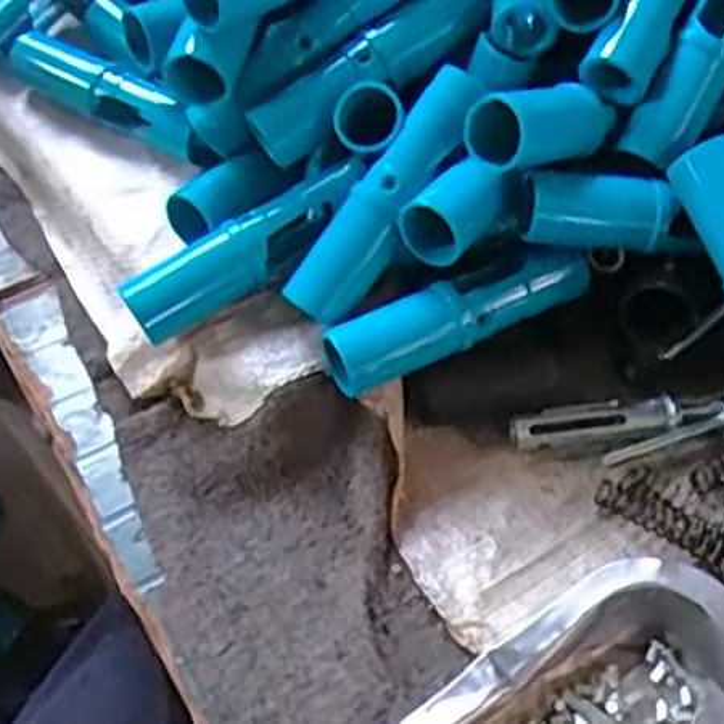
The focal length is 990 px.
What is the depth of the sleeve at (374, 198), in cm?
42.3
